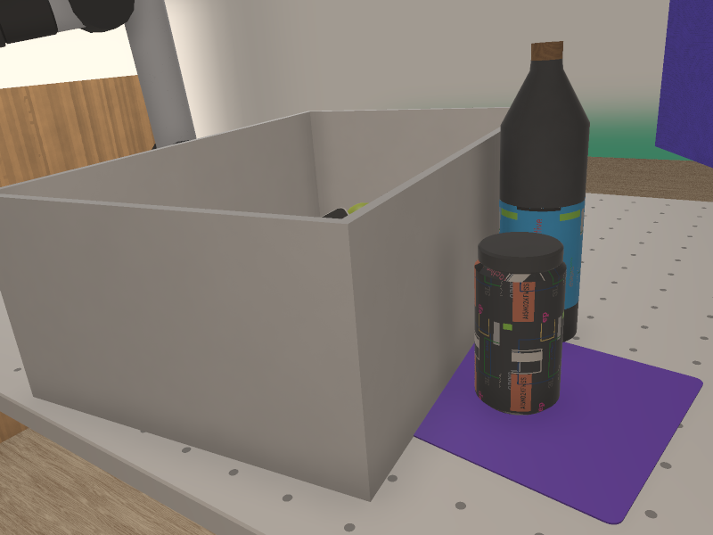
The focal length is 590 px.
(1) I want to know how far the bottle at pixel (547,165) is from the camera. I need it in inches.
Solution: 23.0 in
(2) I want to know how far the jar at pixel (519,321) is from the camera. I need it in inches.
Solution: 19.6 in
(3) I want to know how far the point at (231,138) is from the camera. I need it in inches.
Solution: 33.8 in
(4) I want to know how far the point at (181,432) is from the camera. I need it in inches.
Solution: 20.9 in
